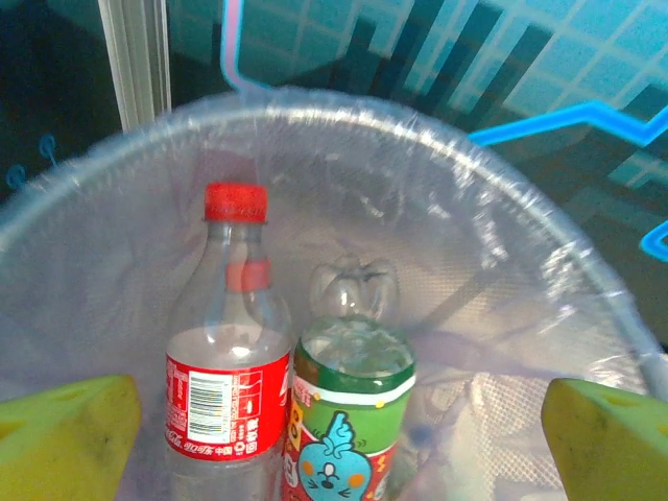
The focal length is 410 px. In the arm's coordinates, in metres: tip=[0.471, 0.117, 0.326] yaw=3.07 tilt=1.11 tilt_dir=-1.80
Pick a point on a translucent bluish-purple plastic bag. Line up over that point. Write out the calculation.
Translucent bluish-purple plastic bag: at (514, 305)
Going straight down, the gripper lands at: (259, 468)
Gap right in the image: about 0.120 m
Gap up in the image: about 0.077 m
Image right, in the arm's axes = (cos(yaw), sin(yaw)) = (cos(3.07), sin(3.07)) = (-0.997, 0.072)
Image up, in the arm's axes = (-sin(yaw), cos(yaw)) = (-0.072, -0.997)
Move = gap right * image right + gap up * image up = 0.120 * (-0.997, 0.072) + 0.077 * (-0.072, -0.997) = (-0.125, -0.068) m
Goal = tip + move = (0.471, 0.117) + (-0.125, -0.068) = (0.346, 0.049) m
Length of the move = sqrt((-0.125)^2 + (-0.068)^2) = 0.142 m
Lined up before moving (within 0.02 m)? 0.142 >= 0.02, so no
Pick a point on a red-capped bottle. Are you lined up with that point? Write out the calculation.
Red-capped bottle: at (231, 344)
Going straight down, the gripper lands at: (259, 468)
Gap right in the image: about -0.024 m
Gap up in the image: about 0.044 m
Image right, in the arm's axes = (cos(yaw), sin(yaw)) = (cos(3.07), sin(3.07)) = (-0.997, 0.072)
Image up, in the arm's axes = (-sin(yaw), cos(yaw)) = (-0.072, -0.997)
Move = gap right * image right + gap up * image up = -0.024 * (-0.997, 0.072) + 0.044 * (-0.072, -0.997) = (0.021, -0.046) m
Goal = tip + move = (0.471, 0.117) + (0.021, -0.046) = (0.492, 0.071) m
Length of the move = sqrt(0.021^2 + (-0.046)^2) = 0.051 m
Lined up (within 0.02 m)? 0.051 >= 0.02, so no
